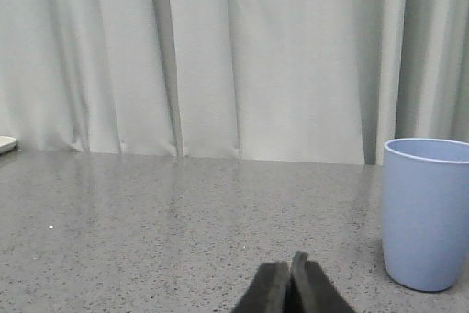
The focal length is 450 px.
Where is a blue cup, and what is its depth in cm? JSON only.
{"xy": [435, 177], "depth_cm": 30.1}
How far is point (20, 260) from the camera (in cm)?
36.5
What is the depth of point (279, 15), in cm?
63.5
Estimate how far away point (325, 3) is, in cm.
61.8
